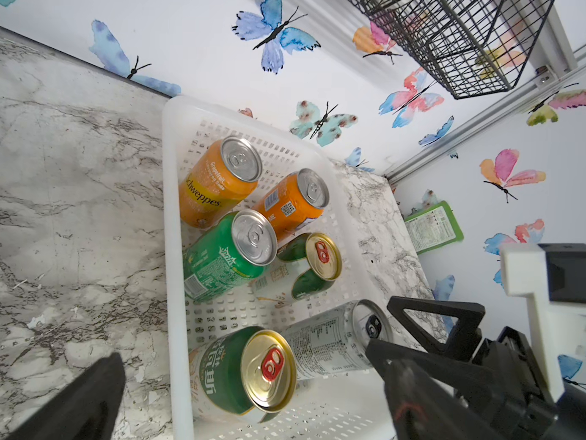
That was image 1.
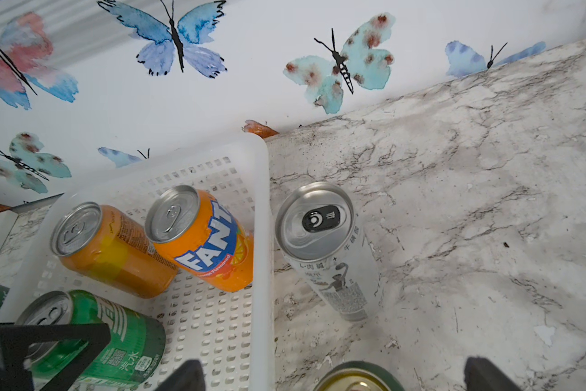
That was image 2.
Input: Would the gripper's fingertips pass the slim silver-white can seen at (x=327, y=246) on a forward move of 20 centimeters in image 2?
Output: yes
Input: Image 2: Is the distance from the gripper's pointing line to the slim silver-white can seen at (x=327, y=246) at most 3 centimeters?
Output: yes
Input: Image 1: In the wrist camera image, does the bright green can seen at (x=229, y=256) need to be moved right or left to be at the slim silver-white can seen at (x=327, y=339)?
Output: right
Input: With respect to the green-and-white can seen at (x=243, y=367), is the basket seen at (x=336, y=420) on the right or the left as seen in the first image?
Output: right
